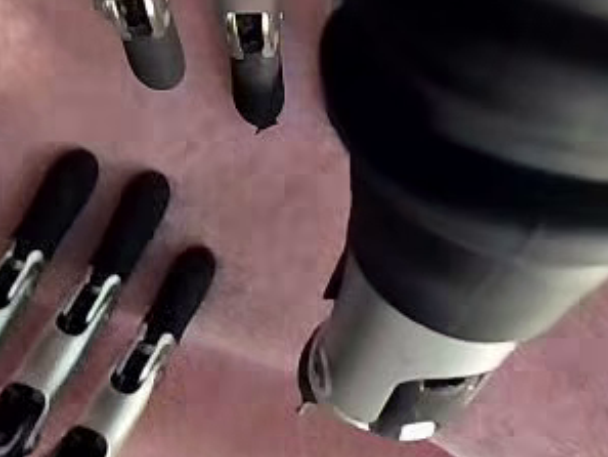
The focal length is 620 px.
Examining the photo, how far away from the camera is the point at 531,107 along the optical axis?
4.8cm

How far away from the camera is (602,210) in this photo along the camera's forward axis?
5.3 centimetres

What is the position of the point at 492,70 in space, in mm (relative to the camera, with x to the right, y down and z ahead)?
(15, -13, 48)

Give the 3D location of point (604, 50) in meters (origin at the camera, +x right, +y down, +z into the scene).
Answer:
(0.022, -0.013, 0.044)

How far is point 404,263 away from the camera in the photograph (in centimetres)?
6.8

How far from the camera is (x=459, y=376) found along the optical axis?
0.267 ft

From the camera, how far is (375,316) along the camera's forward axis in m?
0.079

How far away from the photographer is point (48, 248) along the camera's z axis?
0.189 m

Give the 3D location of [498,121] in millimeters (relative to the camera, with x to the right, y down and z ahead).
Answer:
(16, -9, 50)

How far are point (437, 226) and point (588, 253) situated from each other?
1.4cm

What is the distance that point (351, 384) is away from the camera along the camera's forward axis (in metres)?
0.094

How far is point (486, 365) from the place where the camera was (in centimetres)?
7.9

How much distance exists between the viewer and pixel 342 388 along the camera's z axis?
97mm
